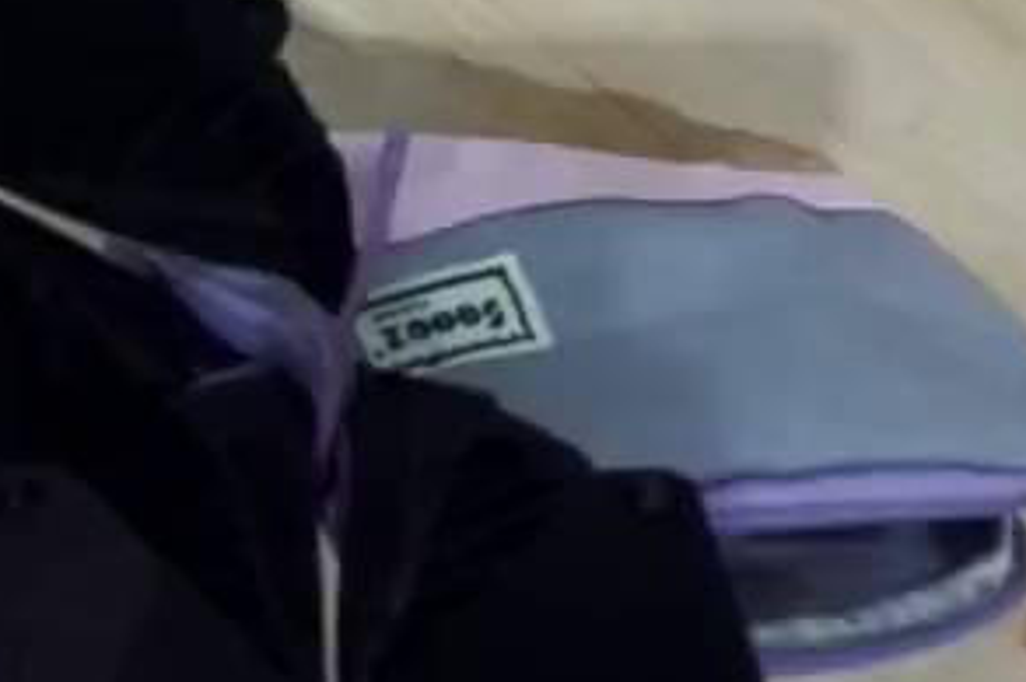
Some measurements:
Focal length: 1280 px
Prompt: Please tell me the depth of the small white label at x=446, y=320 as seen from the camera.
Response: Around 0.213 meters.

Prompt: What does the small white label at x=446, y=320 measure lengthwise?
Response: Around 0.031 meters.

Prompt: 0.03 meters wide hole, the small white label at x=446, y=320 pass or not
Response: Yes.

